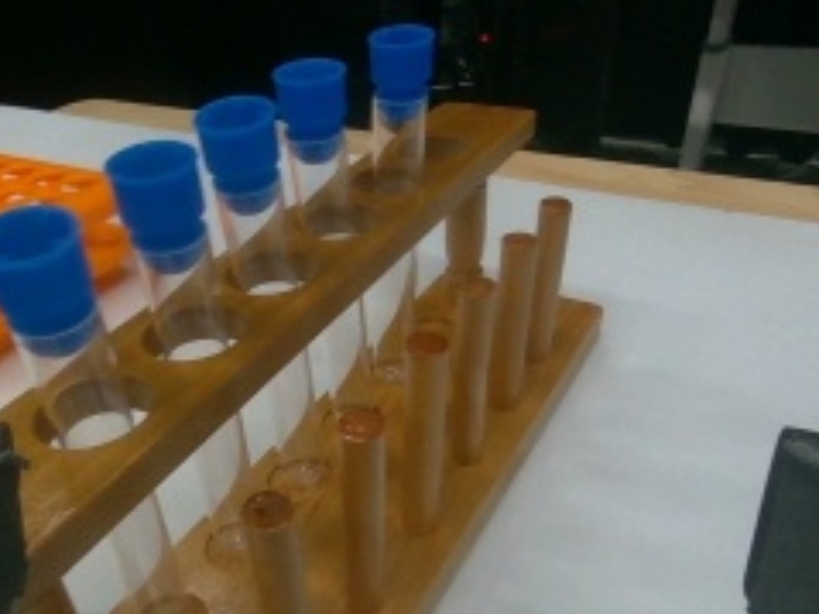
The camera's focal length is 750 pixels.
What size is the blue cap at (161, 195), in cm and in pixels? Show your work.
Actual size ≈ 2.0 cm
Edge pixels: (145, 142), (177, 247)
Size in pixels = sqrt((177 - 145)^2 + (247 - 142)^2) = 110 px
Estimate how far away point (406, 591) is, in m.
0.187
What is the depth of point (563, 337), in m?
0.268
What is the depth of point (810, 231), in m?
0.345
